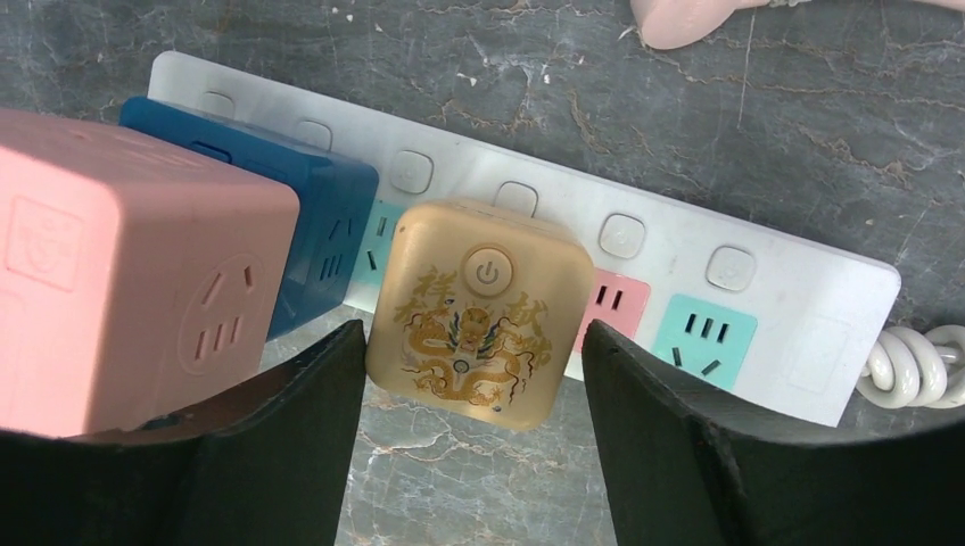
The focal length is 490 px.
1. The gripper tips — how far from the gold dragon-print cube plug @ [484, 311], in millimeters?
~17 mm
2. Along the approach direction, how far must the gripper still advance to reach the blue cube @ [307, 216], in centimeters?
~2.0 cm
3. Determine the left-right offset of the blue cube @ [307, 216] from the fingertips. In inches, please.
left: 1.9 in
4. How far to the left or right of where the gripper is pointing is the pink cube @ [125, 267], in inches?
left: 2.2 in
